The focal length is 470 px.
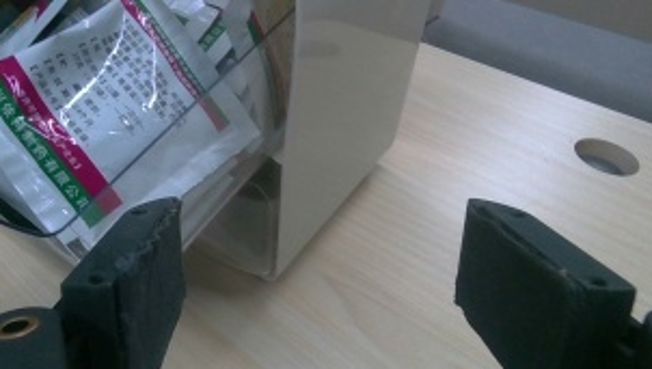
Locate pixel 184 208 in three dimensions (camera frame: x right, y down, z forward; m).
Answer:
(-0.051, 0.009, 0.165)

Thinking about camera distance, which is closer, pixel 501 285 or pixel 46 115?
pixel 501 285

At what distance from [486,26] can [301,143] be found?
2.16m

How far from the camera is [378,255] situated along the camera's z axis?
0.30m

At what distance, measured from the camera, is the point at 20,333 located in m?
0.06

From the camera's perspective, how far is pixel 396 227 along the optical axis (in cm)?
32.1

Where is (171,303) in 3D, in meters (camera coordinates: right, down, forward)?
(-0.029, 0.023, 0.086)

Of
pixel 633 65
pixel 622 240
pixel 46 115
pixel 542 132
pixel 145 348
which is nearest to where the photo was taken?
pixel 145 348

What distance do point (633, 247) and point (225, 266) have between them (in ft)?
0.90

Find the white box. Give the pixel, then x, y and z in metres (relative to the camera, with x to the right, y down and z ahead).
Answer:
(350, 67), at (0.011, -0.053, 0.216)

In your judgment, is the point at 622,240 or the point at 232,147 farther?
the point at 622,240

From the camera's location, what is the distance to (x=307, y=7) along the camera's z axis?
159 mm

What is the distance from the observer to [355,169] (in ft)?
0.97

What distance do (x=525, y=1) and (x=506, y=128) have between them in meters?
1.31

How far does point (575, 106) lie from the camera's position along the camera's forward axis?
468 millimetres

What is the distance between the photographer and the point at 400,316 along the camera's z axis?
0.27 metres

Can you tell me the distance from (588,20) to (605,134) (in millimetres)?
1251

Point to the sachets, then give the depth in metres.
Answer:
(78, 98), 0.144 metres

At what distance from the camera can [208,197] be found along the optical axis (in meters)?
0.17
